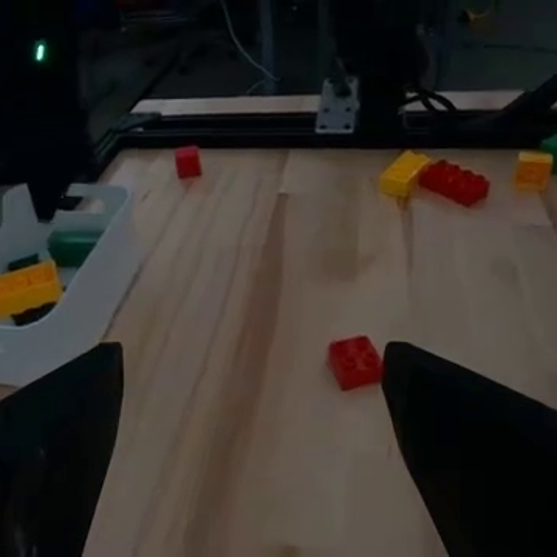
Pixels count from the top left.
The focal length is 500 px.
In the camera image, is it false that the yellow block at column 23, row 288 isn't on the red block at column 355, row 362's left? Yes.
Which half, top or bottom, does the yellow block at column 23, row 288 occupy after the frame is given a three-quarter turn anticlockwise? Top.
